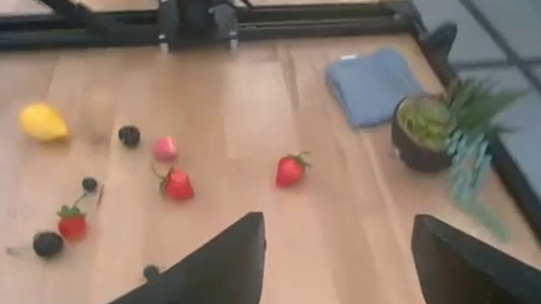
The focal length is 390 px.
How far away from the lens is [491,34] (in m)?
2.448

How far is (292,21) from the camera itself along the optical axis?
0.690 m

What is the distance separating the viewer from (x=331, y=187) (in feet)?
1.542

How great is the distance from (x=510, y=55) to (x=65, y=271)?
8.634 ft

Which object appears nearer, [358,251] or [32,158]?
[358,251]

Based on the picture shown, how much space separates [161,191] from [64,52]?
321 millimetres

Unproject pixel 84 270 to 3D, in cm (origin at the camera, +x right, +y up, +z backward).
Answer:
(-18.4, -11.8, -39.6)

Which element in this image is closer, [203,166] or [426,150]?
[426,150]

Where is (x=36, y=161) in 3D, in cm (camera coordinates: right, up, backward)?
(-27.7, -1.2, -48.8)

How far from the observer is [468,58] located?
2296 millimetres

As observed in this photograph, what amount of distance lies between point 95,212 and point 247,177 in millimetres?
173

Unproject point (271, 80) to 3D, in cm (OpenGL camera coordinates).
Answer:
(0.4, 10.7, -60.1)

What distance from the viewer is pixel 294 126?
21.17 inches

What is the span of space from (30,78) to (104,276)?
1.142 feet

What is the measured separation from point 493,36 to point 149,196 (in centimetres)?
263.7

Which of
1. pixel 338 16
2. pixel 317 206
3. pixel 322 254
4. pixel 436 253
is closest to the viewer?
pixel 436 253

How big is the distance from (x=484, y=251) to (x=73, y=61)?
65.5 cm

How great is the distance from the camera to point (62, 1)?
1.941 ft

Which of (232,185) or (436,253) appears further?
(232,185)

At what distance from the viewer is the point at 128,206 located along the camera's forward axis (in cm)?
44.7

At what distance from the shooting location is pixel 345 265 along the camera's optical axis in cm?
40.3

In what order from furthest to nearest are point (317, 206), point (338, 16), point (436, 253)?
point (338, 16), point (317, 206), point (436, 253)

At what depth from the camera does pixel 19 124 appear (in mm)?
528
